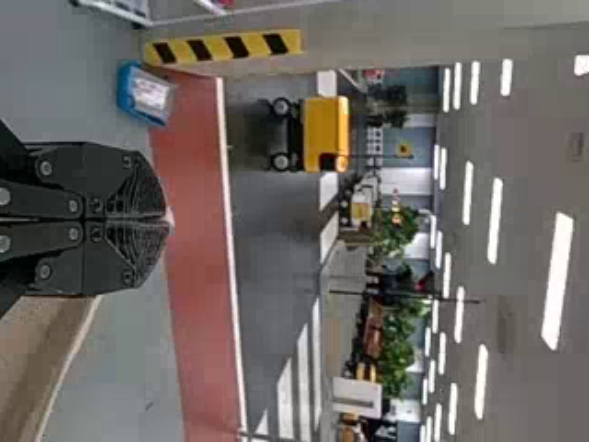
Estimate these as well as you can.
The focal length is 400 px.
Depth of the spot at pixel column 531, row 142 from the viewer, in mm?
4455 mm.
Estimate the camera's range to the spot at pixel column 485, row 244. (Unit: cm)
655.7 cm.
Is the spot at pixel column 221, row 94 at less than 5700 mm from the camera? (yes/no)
Yes.
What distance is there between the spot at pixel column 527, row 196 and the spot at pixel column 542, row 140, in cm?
71.0 cm.
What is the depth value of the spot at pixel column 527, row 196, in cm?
454.5 cm.
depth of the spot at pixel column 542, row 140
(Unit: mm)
4109 mm.
